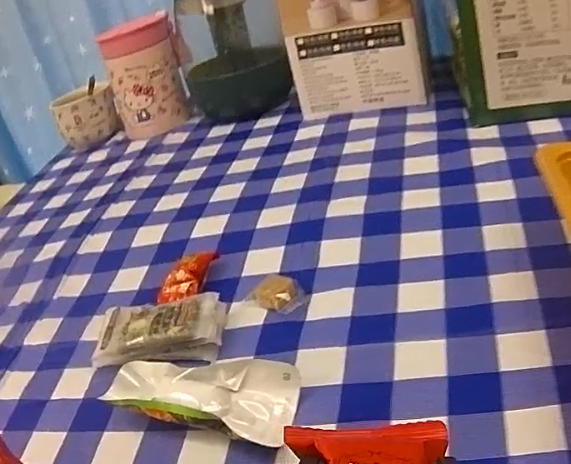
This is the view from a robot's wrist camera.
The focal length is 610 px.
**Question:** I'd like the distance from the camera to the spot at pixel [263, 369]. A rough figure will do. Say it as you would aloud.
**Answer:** thirty-three centimetres

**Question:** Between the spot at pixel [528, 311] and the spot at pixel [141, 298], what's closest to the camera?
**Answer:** the spot at pixel [528, 311]

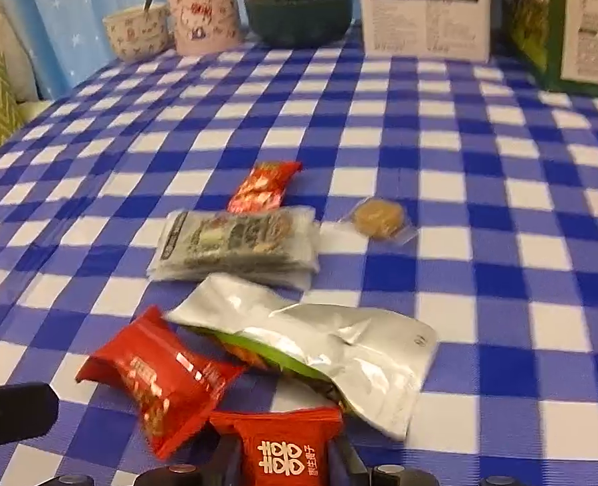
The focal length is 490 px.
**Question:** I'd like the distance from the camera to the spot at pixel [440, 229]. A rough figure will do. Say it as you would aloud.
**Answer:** twenty-seven centimetres

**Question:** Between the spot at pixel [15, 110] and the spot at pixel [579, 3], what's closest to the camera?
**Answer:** the spot at pixel [579, 3]

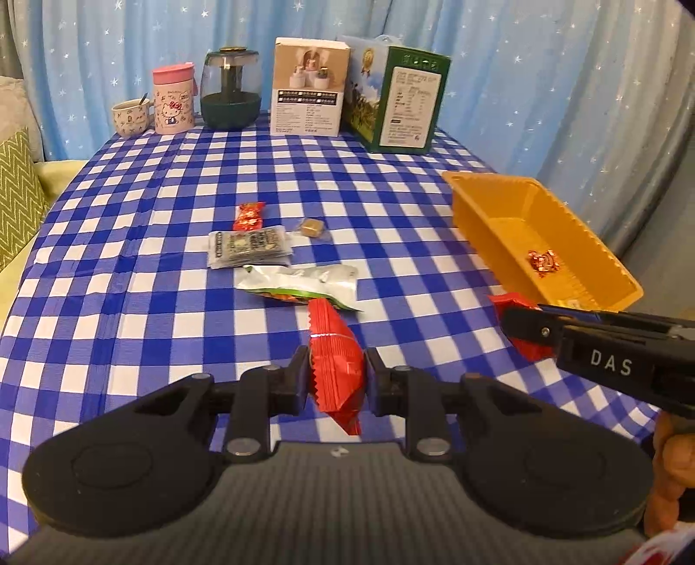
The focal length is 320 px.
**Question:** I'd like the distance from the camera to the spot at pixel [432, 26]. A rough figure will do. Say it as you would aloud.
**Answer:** sixty centimetres

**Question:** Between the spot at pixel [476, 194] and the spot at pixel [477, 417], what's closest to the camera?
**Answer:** the spot at pixel [477, 417]

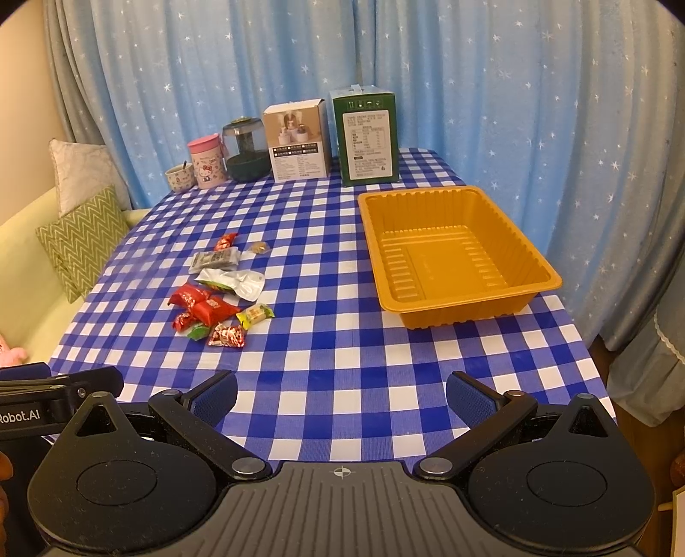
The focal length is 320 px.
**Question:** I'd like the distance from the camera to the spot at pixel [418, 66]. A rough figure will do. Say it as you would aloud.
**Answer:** seventy-three centimetres

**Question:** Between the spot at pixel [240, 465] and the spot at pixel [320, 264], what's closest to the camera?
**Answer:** the spot at pixel [240, 465]

